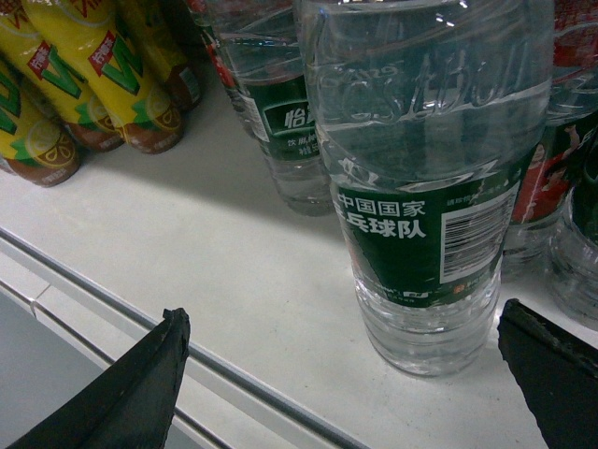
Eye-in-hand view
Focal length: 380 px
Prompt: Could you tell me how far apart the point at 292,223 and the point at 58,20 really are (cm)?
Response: 24.0 cm.

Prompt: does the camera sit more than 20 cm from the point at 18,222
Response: Yes.

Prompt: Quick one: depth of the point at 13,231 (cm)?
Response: 37.1 cm.

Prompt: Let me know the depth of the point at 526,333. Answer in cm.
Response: 8.7 cm.

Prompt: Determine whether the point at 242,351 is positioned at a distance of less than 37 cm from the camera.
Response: Yes.

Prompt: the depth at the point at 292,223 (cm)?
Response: 28.6 cm.

